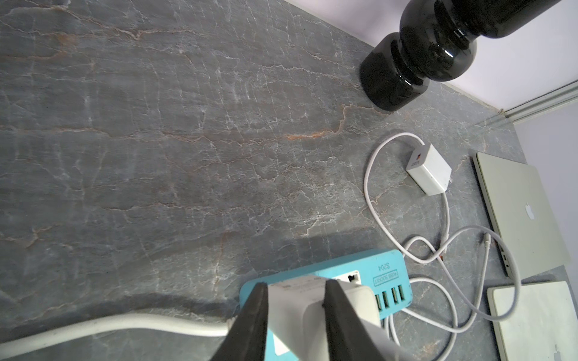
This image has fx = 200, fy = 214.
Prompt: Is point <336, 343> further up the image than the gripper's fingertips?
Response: No.

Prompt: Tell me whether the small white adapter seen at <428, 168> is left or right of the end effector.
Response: Compared with the jaws, the small white adapter seen at <428, 168> is off to the right.

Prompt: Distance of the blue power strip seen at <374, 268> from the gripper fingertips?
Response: The blue power strip seen at <374, 268> sits 12.6 cm from the gripper's fingertips.

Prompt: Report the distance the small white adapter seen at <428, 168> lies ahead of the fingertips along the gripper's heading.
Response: In the pointing direction, the distance still to close between the jaws and the small white adapter seen at <428, 168> is 18.8 cm.

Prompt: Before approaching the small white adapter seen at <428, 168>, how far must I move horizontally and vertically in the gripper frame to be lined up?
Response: In the tool frame, pointing the fingers straight at the small white adapter seen at <428, 168> calls for a shift of 18.5 cm to the right and 2.5 cm down.

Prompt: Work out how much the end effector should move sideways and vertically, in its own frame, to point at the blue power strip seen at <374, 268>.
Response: To center the blue power strip seen at <374, 268> on the tool axis, the gripper moves 7.8 cm to the right and 6.9 cm down.

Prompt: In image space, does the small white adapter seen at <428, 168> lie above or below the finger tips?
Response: In the picture, the small white adapter seen at <428, 168> is above the finger tips.

